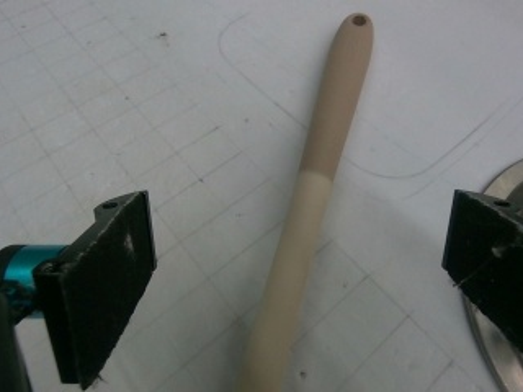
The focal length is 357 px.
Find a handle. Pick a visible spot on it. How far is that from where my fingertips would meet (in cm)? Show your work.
Where the fingertips would meet: at (289, 216), depth ≈ 11.2 cm
Handle: at (316, 180), depth ≈ 14.1 cm
Ahead = object depth - fingertip depth = 14.1 - 11.2 = 2.9 cm
Right of the fingertips ≈ 1.3 cm
Down from the fingertips ≈ -1.2 cm
Straight-line distance = √(ahead² + right² + down²) = √(2.9² + 1.3² + (-1.2)²) = 3.4 cm
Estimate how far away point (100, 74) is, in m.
0.20
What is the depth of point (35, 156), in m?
0.17
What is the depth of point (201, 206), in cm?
15.4
